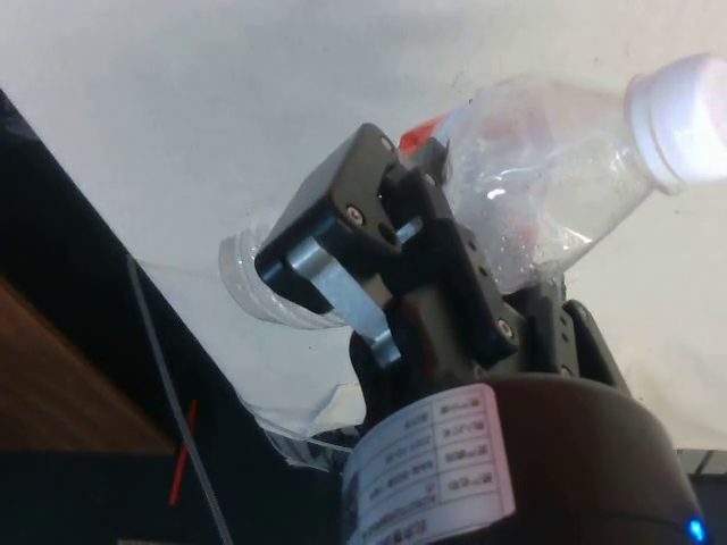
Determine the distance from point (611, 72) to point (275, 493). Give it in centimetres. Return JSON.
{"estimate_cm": 87.7}
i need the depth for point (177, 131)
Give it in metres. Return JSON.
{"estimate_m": 0.488}
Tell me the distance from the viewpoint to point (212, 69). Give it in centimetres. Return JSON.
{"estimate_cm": 44.0}
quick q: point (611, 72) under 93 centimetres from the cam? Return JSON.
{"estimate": true}
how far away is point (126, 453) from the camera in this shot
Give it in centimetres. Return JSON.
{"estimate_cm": 116.9}
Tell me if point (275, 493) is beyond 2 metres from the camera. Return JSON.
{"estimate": false}
